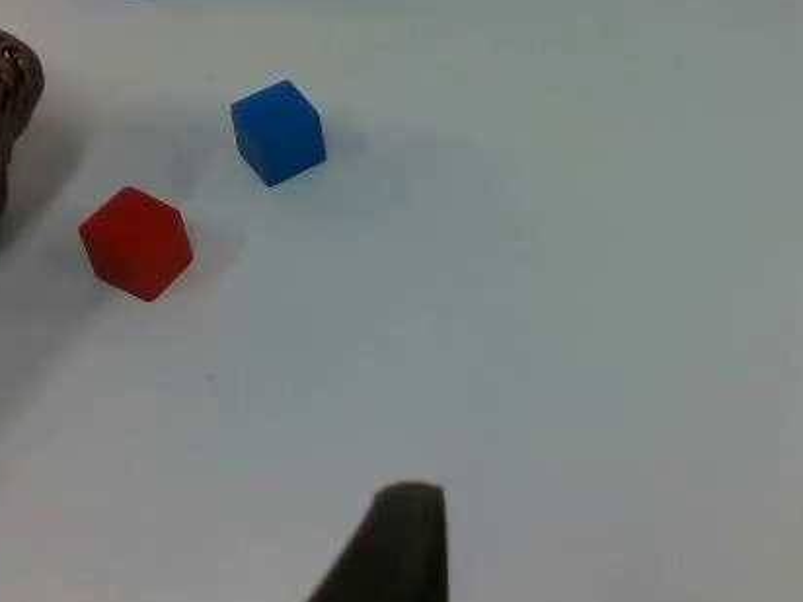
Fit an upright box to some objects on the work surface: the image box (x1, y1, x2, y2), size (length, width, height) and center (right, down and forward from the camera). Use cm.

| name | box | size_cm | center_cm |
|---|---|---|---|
| red cube | [80, 187, 193, 302] | [3.3, 3.1, 2.9] | [-10.3, -2.0, 48.6] |
| small blue cube | [230, 80, 325, 187] | [3.1, 2.7, 3.0] | [-5.3, -7.1, 52.2] |

